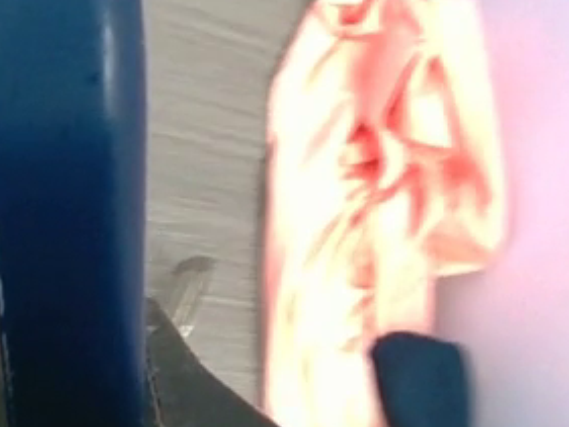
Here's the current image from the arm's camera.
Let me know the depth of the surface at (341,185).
584 mm.

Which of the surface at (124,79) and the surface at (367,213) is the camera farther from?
The surface at (367,213).

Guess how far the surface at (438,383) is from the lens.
590 mm.

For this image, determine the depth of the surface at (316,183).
574 mm.

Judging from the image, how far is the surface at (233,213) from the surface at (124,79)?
495 mm.

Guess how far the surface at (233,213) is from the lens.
555 mm.

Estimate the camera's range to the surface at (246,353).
539 mm.

